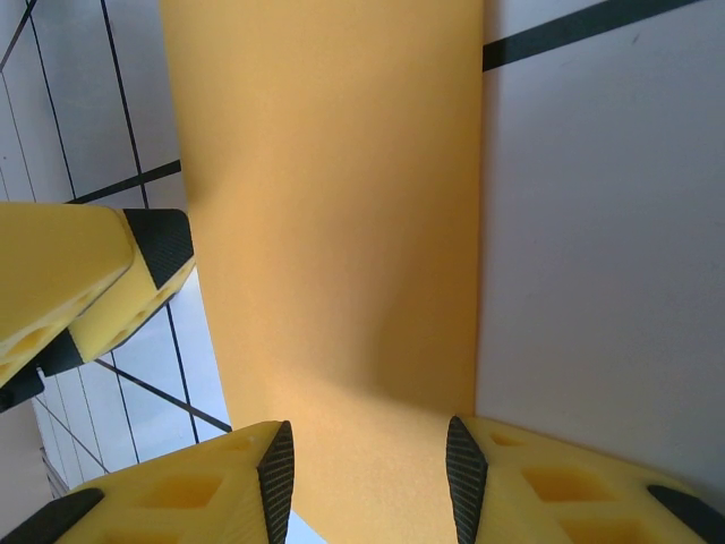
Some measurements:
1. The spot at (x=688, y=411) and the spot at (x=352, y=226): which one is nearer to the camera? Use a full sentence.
Looking at the spot at (x=688, y=411) and the spot at (x=352, y=226), the camera sits closer to the spot at (x=688, y=411).
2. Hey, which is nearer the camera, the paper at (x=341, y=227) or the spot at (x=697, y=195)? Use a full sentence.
In the depth comparison of the paper at (x=341, y=227) and the spot at (x=697, y=195), the closer one is the spot at (x=697, y=195).
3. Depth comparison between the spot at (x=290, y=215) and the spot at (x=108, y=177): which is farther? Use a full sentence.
Of the spot at (x=290, y=215) and the spot at (x=108, y=177), the more remote from the camera is the spot at (x=108, y=177).
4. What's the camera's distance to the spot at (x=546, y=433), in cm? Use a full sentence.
The spot at (x=546, y=433) lies at roughly 8.0 cm from the camera.
